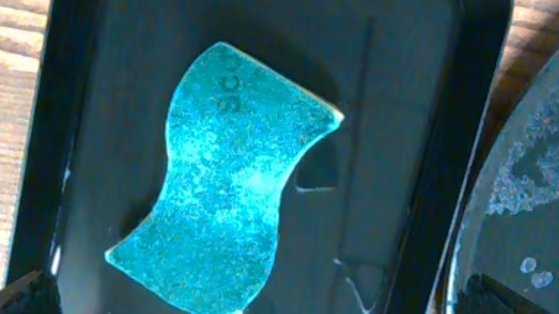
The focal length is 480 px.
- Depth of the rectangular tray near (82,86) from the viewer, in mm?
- About 228 millimetres.
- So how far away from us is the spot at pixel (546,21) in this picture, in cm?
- About 23.4 centimetres.
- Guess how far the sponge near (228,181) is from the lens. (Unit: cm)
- About 21.2 centimetres.
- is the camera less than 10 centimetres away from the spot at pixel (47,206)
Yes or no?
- No.
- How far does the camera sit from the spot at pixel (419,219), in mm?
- About 243 millimetres.
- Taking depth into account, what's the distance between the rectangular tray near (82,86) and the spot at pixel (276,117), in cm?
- About 10.0 centimetres.
